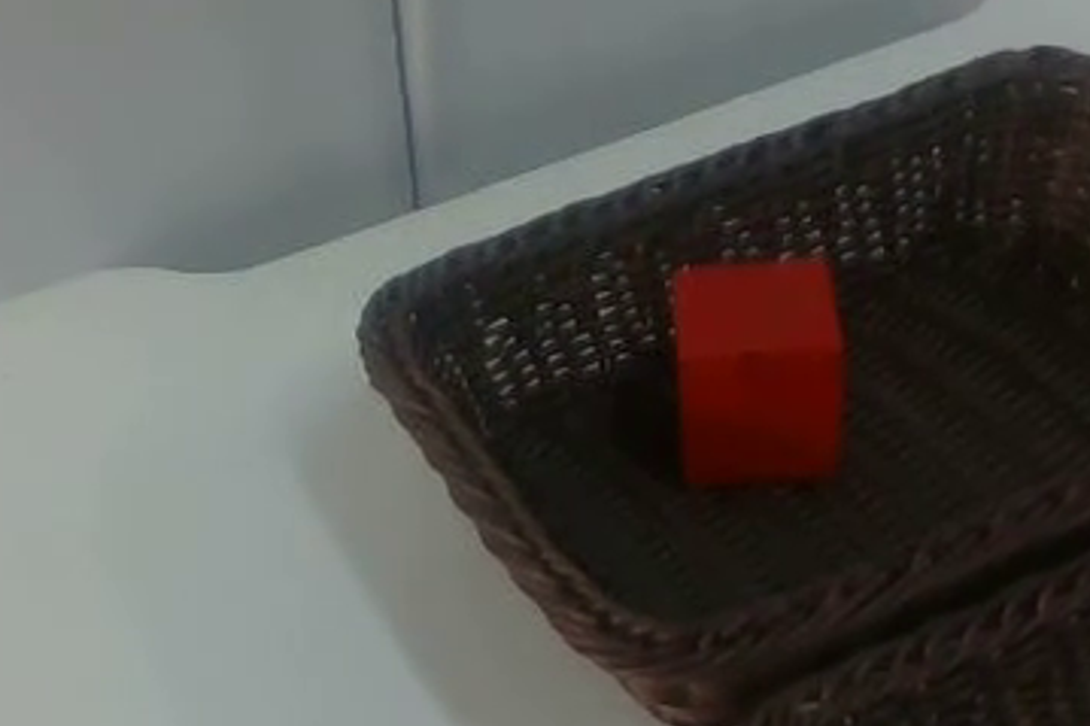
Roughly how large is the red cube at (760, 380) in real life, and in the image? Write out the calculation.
True size ≈ 6.8 cm
Endpoints: (755, 263), (766, 481)
Size in the image = √((766 − 755)² + (481 − 263)²) = 218 px
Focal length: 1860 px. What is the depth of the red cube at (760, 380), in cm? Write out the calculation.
Depth = focal length × true size ÷ size in the image = 1860 × 6.8 ÷ 218 = 58.0 cm
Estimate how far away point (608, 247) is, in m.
0.609
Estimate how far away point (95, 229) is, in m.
0.708
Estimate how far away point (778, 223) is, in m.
0.630
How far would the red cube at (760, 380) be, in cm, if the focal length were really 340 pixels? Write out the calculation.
Depth = focal length × true size ÷ size in the image = 340 × 6.8 ÷ 218 = 10.6 cm
